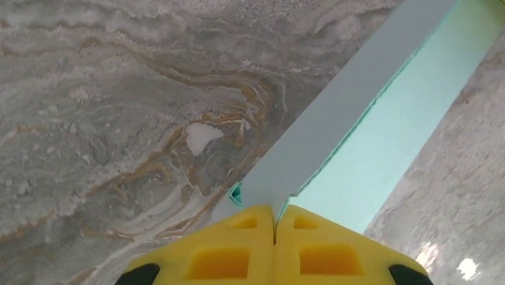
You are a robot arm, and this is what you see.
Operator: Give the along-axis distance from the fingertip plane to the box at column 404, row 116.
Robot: 0.049 meters
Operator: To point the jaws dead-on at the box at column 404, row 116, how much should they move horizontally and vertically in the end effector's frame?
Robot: right: 0.048 meters; up: 0.004 meters
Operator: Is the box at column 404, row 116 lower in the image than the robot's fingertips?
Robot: no
